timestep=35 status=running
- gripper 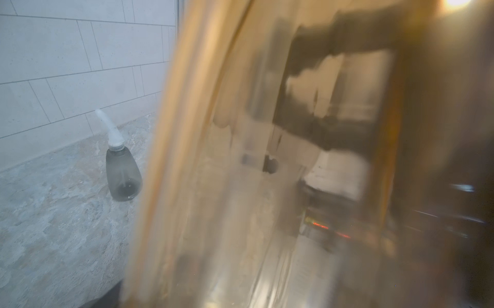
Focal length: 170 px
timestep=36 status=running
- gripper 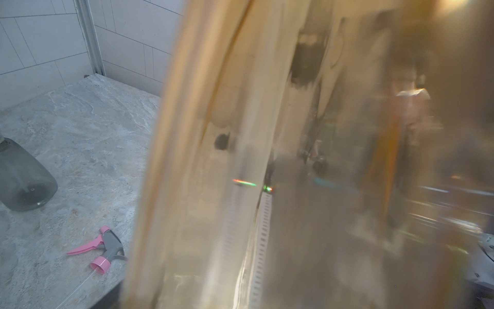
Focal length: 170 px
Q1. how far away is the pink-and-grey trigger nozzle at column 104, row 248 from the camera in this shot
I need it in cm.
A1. About 34.4 centimeters

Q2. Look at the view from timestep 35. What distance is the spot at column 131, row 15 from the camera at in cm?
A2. About 58.5 centimeters

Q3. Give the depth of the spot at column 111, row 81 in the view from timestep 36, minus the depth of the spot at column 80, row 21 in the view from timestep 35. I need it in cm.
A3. 22.7 centimeters

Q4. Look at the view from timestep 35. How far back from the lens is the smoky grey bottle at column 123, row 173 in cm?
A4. About 45.1 centimeters

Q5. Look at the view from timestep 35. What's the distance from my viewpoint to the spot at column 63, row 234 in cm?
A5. About 38.3 centimeters

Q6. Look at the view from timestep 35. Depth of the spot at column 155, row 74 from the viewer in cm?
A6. About 75.6 centimeters

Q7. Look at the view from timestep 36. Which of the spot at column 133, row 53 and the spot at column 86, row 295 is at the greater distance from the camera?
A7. The spot at column 133, row 53

